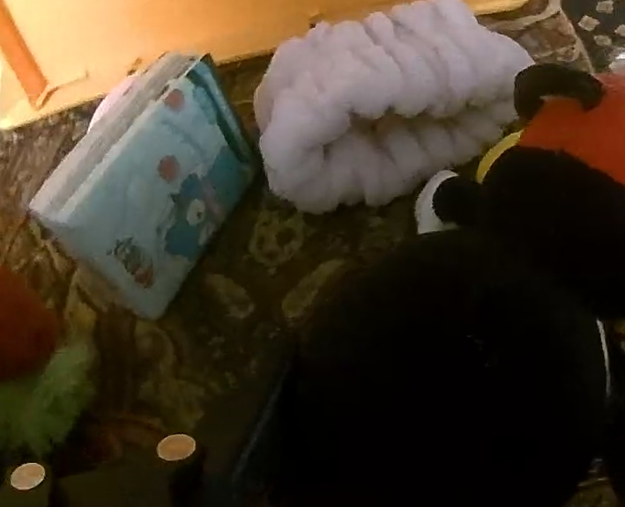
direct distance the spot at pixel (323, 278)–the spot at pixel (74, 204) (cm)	7.6
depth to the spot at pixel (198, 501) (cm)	7.6
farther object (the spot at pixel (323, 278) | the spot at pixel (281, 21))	spot at pixel (281, 21)
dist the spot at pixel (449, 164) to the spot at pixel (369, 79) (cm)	3.8
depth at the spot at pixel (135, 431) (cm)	15.0
